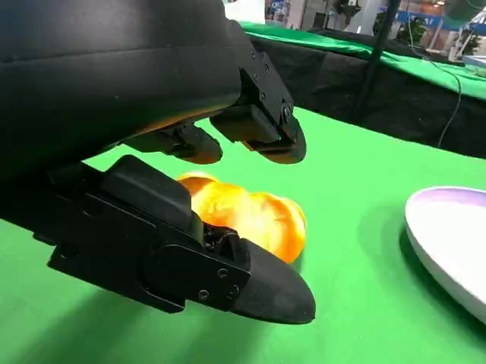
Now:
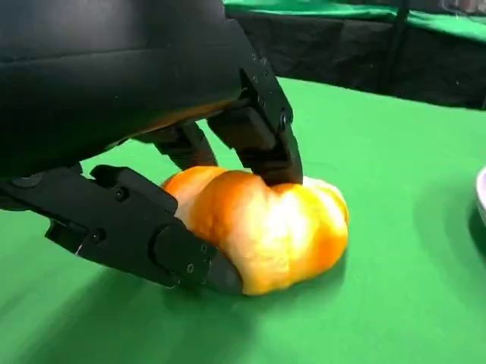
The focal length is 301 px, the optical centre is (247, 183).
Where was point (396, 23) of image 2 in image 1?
[370, 60]
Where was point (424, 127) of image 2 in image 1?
[382, 156]
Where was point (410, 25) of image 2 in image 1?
[382, 63]
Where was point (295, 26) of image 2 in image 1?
[281, 52]
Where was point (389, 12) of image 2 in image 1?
[365, 50]
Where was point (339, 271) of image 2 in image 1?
[296, 263]
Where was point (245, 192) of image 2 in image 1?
[230, 196]
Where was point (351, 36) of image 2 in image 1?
[332, 66]
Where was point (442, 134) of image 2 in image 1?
[395, 164]
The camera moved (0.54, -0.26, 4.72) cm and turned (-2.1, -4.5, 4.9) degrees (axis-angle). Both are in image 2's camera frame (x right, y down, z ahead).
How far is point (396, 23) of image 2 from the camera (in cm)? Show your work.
Match in image 1: (370, 60)
Lens distortion: small
Without the rotation = (370, 60) rotated by (2.1, 4.5, -4.9) degrees = (389, 31)
Shift in y = 31 - 23 = 8 px, too small to triangulate
Depth ≈ 71.5 cm
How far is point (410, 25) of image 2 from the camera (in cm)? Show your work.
Match in image 1: (382, 63)
Lens distortion: small
Without the rotation = (382, 63) rotated by (2.1, 4.5, -4.9) degrees = (402, 32)
Shift in x = 402 - 410 = -8 px, too small to triangulate
Depth ≈ 70.7 cm
